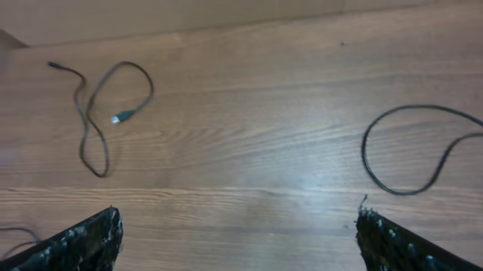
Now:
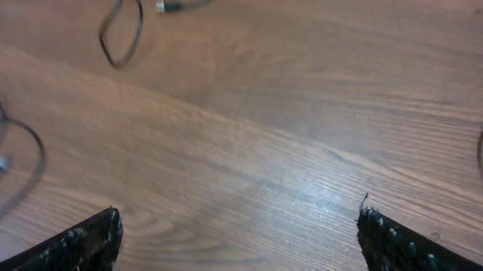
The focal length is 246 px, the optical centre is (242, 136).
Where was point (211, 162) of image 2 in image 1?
[187, 226]
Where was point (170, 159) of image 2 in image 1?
[160, 233]
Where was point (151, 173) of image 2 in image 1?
[151, 247]
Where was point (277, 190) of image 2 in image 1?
[235, 230]
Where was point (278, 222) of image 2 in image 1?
[242, 253]
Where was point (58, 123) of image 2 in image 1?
hidden
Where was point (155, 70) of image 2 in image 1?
[129, 170]
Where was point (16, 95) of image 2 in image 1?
[41, 222]
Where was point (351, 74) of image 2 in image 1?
[264, 127]
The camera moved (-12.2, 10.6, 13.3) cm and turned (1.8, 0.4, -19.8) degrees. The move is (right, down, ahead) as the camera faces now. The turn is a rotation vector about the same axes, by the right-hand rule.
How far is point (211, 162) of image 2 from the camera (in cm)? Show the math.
In image 1: (187, 226)
Lens distortion: small
Without the rotation = (187, 226) rotated by (-1.8, -0.4, 19.8) degrees = (156, 210)
Parallax in x = 156 − 211 = -55 px
Pixels from centre = 156 − 242 = -86 px
Depth = (focal length × move right − pixels from centre × move ahead) ÷ parallax = (246 × (-12.2) − (-86) × 13.3) ÷ (-55) = (-3001.2 − (-1143.8)) ÷ (-55) = -1857.4 ÷ (-55) = 33.8 cm
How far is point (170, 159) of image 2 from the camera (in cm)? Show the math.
In image 1: (160, 233)
Lens distortion: small
Without the rotation = (160, 233) rotated by (-1.8, -0.4, 19.8) degrees = (127, 208)
Parallax in y = 208 − 159 = 49 px
Pixels from centre = 208 − 136 = 72 px
Depth = (focal length × move down − pixels from centre × move ahead) ÷ parallax = (246 × 10.6 − 72 × 13.3) ÷ 49 = (2607.6 − 957.6) ÷ 49 = 1650 ÷ 49 = 33.7 cm
